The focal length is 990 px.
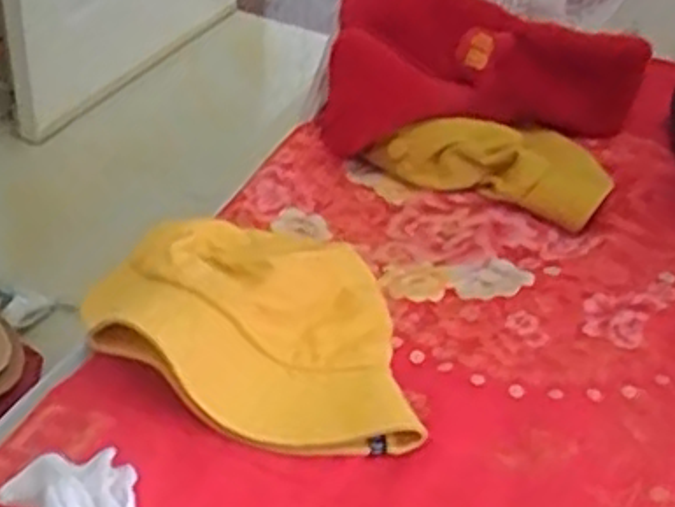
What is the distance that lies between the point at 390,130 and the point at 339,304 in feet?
0.644

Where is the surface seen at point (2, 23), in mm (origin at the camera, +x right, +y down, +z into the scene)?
(-562, -383, 1693)

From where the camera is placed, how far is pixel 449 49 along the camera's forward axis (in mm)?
858

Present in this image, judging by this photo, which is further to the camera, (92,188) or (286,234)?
(92,188)

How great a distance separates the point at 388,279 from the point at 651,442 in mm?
225

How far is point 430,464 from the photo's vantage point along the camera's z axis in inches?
23.42

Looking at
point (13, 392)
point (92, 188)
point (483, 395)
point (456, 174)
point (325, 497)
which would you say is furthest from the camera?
point (92, 188)

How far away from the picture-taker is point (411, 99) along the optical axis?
81.0cm

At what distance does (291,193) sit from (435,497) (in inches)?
11.78

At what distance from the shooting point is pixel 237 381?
0.611 meters

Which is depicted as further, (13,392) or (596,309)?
(13,392)

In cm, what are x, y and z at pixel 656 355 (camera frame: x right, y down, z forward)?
(22.0, 7.0, 67.9)

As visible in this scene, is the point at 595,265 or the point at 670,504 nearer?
the point at 670,504

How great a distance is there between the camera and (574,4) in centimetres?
93.7

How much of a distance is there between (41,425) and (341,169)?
332mm

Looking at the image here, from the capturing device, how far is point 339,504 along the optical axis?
56.0 centimetres

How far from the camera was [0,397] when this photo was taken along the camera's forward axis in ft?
4.233

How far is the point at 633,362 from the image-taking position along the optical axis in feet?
2.201

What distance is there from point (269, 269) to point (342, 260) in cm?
7.8

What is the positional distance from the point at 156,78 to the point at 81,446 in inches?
52.04

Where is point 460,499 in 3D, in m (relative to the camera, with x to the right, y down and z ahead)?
(0.072, 0.145, 0.574)

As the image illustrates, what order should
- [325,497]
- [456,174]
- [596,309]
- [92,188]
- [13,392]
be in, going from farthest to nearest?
[92,188] → [13,392] → [456,174] → [596,309] → [325,497]

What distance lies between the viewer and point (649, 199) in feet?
2.635
